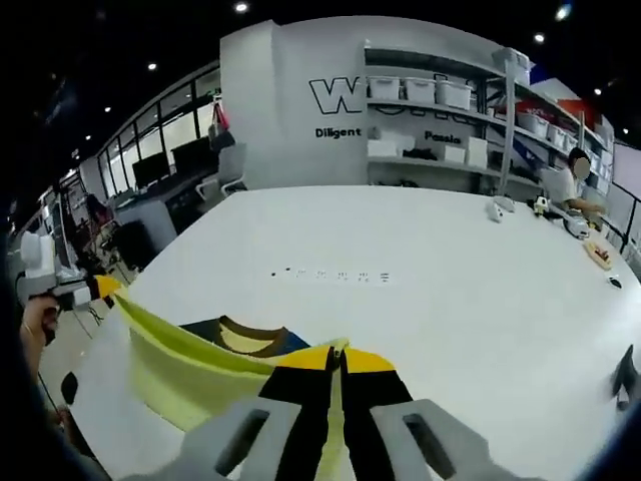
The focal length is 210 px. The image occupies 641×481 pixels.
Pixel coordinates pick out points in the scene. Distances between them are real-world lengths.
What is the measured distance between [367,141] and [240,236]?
1.558 metres

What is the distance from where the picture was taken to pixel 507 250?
445 mm

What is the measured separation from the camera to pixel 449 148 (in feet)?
5.547

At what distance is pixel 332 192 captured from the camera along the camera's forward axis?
0.838 m

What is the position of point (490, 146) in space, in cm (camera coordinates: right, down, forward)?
(198.2, -130.7, 186.1)

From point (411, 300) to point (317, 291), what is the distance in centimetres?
17.1

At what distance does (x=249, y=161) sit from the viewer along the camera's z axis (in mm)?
2308

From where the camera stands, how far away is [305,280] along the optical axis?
41.4cm

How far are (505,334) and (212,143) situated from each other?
2.786 m

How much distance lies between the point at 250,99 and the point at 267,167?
91.7 cm

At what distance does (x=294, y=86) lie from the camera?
190.5cm

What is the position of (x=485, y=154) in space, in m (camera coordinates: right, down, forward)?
(1.564, -0.983, 1.579)

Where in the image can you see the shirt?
(200, 366)

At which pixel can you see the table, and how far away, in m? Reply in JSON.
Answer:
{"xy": [430, 272], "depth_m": 0.407}

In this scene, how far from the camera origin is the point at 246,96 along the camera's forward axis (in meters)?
1.809

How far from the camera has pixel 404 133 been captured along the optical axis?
209.8 centimetres

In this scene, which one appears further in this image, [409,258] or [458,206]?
[458,206]

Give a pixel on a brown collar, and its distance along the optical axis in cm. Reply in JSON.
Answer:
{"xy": [245, 331], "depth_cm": 30.8}

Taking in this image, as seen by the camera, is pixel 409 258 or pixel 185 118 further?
pixel 185 118

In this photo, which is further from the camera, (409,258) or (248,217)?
(248,217)
